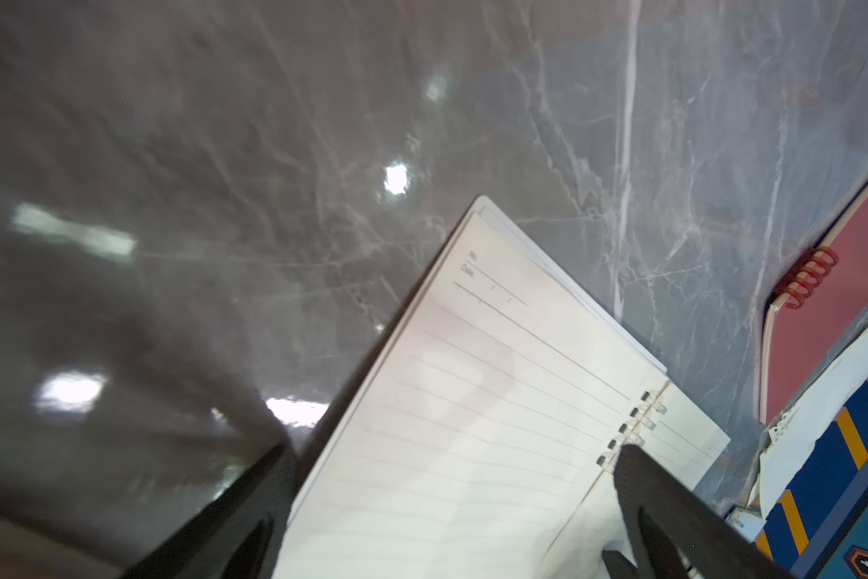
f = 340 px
gap between jaw tips and the small frosted notebook at 510,390? Reply in plain English. Answer: I estimate 42 mm.
Tell me whether the red notebook at 836,300 is left or right of the end effector. Reply in plain English. Answer: For the red notebook at 836,300, it's right.
